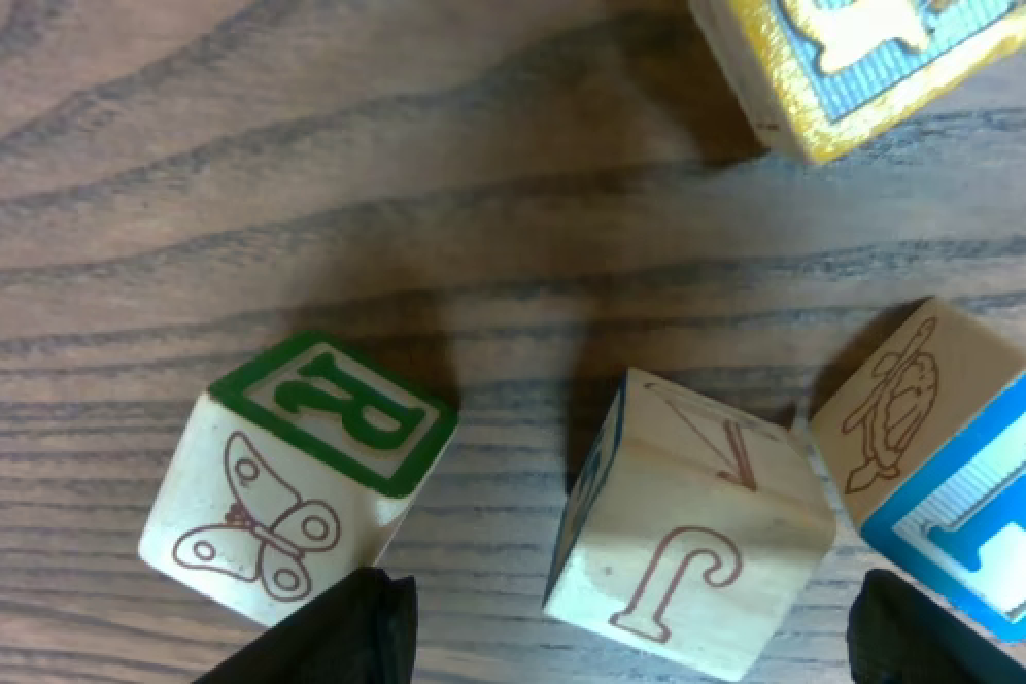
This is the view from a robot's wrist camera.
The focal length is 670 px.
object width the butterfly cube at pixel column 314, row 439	0.03 m
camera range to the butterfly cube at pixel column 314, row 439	0.09 m
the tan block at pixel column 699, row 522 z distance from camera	0.08 m
